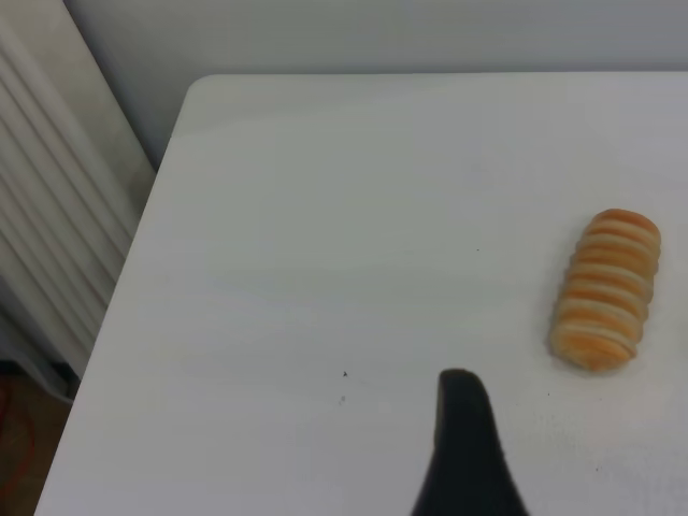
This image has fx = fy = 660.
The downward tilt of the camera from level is 53 deg.
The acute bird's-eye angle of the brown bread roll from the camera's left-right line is 64 deg.
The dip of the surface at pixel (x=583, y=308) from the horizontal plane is 19 deg.
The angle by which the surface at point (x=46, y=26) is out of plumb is 3 deg.
